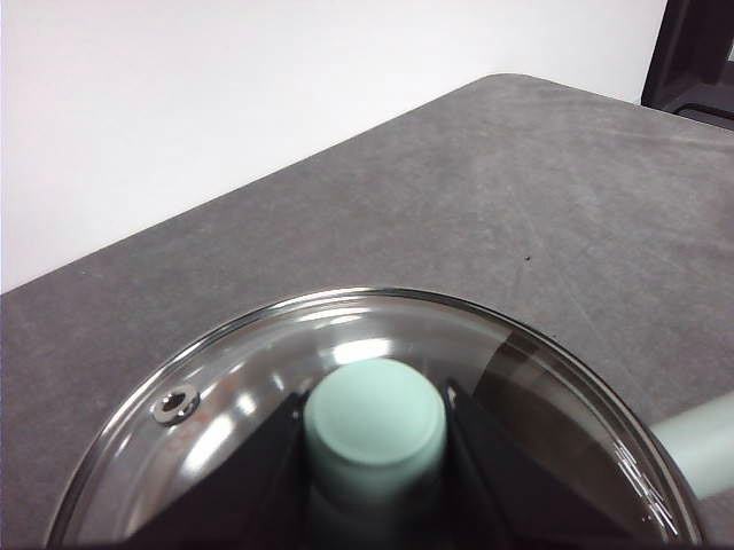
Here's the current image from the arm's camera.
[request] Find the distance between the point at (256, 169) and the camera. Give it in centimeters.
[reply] about 56.3 centimeters
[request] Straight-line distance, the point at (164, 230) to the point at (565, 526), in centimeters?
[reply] about 49.4 centimeters
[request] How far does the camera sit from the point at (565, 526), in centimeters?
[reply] about 6.8 centimeters
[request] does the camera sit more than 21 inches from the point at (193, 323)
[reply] no
